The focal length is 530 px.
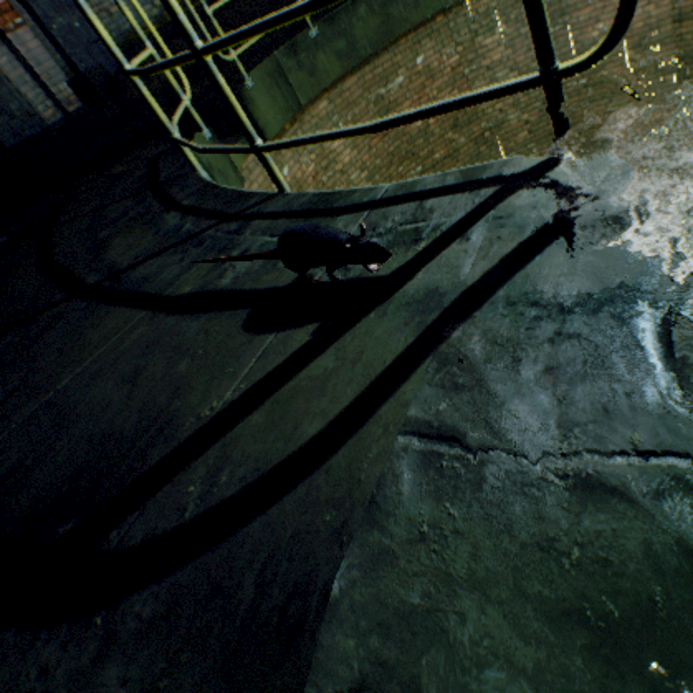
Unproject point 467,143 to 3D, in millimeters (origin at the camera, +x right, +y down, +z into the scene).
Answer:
(2112, -3524, 8826)

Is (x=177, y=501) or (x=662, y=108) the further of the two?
(x=662, y=108)

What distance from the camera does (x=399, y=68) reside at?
309 inches

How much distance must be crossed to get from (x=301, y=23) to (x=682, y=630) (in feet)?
27.0

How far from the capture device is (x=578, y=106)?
855 centimetres

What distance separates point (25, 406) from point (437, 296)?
5.75ft

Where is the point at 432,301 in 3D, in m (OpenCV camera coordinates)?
(0.25, -0.13, 1.49)

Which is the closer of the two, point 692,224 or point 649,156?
point 649,156

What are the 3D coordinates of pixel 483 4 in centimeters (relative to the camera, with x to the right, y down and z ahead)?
(210, -519, 763)

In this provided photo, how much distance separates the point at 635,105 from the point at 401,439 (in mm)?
9446

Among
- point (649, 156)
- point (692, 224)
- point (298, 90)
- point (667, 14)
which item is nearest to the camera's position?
point (298, 90)

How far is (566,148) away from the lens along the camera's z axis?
177cm

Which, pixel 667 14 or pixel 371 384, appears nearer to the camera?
pixel 371 384

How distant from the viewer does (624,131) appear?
8575 millimetres

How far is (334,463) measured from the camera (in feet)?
4.07

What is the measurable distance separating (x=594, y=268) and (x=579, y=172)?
1.72 ft

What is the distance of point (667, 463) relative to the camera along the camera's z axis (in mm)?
941

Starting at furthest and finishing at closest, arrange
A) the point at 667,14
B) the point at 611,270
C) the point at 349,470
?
the point at 667,14, the point at 611,270, the point at 349,470

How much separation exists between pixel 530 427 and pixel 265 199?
2.05m

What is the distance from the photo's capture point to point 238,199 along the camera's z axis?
295 cm

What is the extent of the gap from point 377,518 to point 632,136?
387 inches

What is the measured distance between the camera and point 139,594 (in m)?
1.25

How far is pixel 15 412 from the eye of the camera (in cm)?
226
